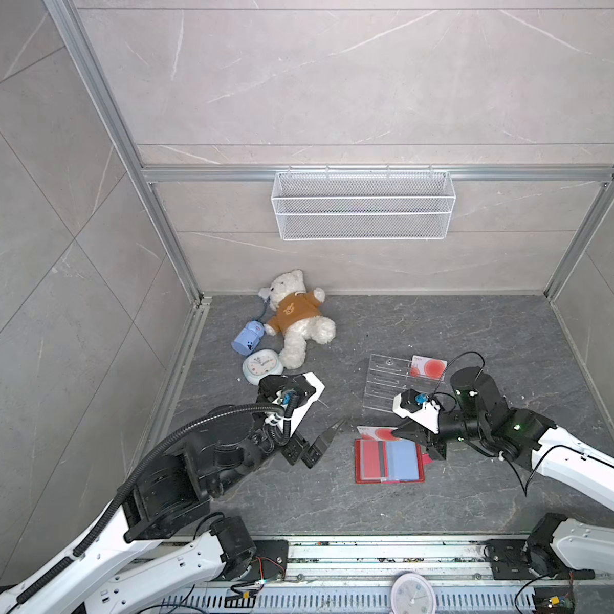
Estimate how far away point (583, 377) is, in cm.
108.4
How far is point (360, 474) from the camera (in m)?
0.858
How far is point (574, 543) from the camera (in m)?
0.599
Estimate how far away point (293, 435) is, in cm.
51.2
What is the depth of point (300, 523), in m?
0.801
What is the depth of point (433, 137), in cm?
87.7
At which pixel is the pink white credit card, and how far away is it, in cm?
(420, 366), 93.7 cm
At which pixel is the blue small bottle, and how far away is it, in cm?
(246, 342), 104.6 cm
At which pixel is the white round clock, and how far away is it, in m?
(412, 593), 0.697 m
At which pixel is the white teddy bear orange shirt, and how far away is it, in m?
(295, 313), 1.072 m
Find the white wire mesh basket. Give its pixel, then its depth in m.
(331, 210), 0.902 m
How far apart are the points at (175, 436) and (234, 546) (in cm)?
38.9
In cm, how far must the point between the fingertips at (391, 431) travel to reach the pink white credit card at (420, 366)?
24.2
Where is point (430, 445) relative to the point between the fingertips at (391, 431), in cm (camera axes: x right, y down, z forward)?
5.8, -0.3, -9.6
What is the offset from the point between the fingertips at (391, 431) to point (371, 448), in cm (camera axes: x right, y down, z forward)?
-3.4, 8.6, 15.8
